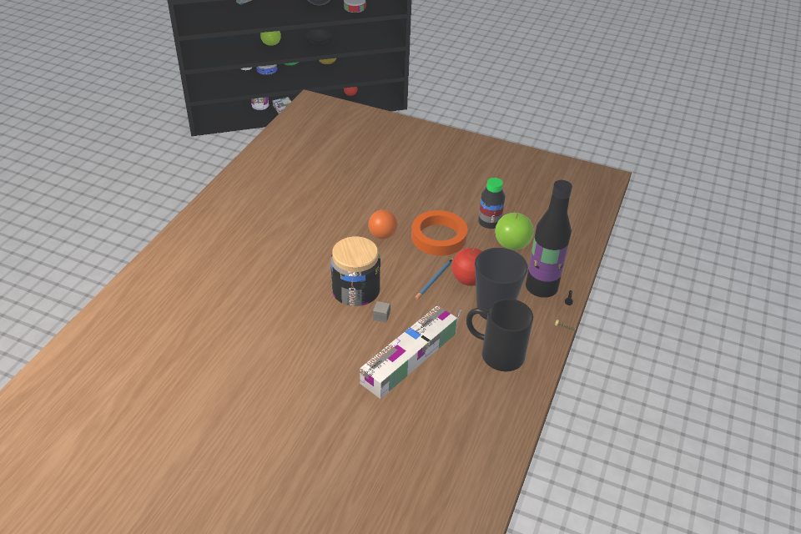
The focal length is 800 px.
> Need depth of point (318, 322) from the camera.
1.38 metres
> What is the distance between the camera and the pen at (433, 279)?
1.46 metres
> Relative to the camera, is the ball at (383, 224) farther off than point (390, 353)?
yes
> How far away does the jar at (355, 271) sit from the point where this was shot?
1.35 metres
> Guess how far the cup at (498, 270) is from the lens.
1.41 metres
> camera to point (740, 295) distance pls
2.63 metres
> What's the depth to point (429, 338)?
1.31 metres
